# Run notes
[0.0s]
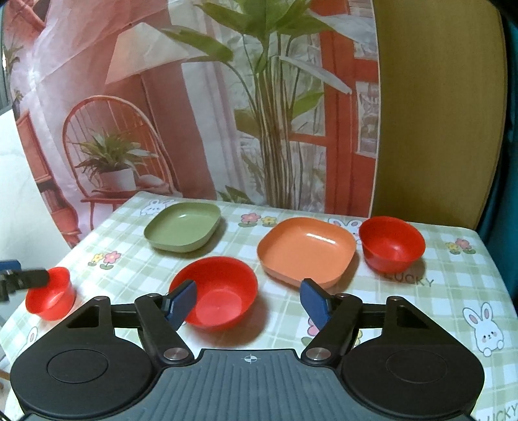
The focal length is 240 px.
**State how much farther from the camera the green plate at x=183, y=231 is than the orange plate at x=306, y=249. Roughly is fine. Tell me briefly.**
About 3 inches further away.

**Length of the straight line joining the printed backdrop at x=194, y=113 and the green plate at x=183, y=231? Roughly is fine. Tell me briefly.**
Estimated: 10 inches.

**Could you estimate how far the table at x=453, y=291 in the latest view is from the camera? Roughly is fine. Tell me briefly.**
Somewhere near 11 inches.

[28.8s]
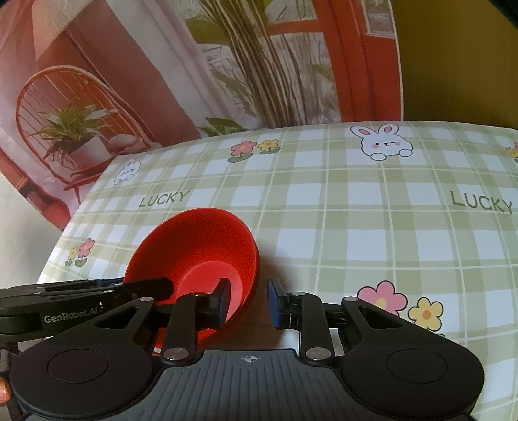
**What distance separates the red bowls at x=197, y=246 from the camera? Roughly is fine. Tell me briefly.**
About 8 inches.

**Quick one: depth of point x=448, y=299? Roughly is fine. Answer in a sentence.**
That's 6 inches.

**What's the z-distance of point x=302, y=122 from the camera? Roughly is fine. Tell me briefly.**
Roughly 16 inches.

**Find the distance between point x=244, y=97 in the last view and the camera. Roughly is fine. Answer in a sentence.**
It's about 15 inches away.

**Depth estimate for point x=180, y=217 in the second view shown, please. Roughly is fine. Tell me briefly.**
8 inches from the camera.

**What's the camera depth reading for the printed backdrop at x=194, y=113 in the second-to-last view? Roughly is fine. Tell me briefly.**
Maybe 19 inches.

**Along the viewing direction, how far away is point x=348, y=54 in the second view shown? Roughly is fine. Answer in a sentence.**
The depth is 10 inches.

